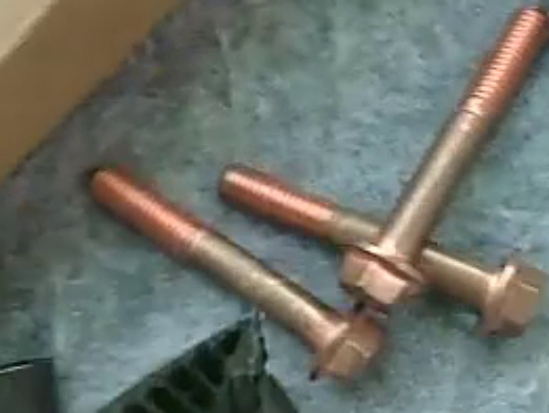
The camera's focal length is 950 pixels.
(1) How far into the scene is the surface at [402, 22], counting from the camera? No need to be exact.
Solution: around 9 inches
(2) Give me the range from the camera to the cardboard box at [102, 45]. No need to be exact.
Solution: around 8 inches
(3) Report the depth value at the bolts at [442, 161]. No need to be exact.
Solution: around 8 inches
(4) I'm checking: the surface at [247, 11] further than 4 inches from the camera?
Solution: yes
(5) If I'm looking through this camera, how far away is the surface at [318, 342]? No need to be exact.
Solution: around 8 inches
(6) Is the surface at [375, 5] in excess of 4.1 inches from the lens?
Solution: yes
